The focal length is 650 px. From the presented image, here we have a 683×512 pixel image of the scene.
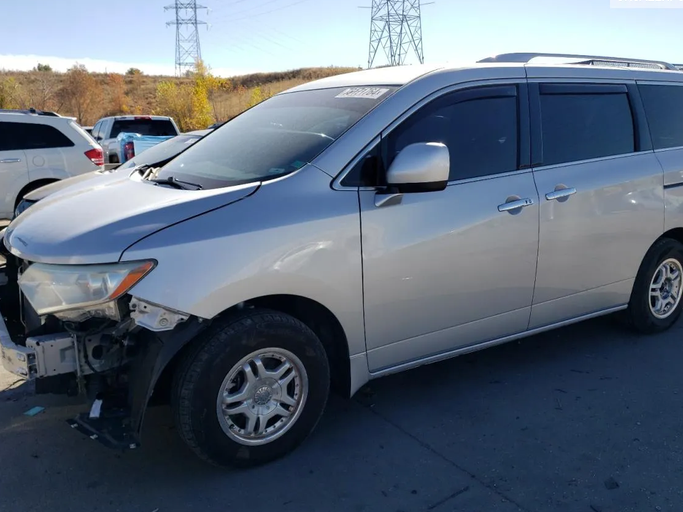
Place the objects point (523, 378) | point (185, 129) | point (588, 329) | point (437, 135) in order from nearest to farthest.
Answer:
point (437, 135) < point (523, 378) < point (588, 329) < point (185, 129)

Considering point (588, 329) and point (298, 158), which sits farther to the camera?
point (588, 329)

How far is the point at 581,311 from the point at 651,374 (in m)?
0.65

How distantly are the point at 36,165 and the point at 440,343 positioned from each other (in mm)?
8492

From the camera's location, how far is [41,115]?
409 inches

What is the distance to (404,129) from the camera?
11.8 ft

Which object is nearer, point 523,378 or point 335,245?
point 335,245

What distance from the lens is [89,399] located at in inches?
124

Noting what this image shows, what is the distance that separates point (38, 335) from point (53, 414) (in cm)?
101

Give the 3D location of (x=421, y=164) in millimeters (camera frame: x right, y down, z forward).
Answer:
(407, -466, 3300)

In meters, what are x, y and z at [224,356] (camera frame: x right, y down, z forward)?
(-0.54, 0.47, 3.00)

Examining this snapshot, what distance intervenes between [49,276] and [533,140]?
2902mm

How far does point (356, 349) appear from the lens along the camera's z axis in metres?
3.48

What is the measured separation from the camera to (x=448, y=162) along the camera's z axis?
3394 millimetres

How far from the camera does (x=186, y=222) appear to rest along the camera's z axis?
3.00 m

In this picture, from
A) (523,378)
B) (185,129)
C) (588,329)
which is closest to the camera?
(523,378)

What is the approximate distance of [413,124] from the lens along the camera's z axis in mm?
3639

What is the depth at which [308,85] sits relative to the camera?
4.47m

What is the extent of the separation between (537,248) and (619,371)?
4.05 feet

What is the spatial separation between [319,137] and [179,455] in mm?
1868

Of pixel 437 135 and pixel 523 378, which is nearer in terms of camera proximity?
pixel 437 135

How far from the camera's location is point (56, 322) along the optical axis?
3.12 meters

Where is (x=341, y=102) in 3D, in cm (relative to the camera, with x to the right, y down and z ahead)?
(0, -90, 383)
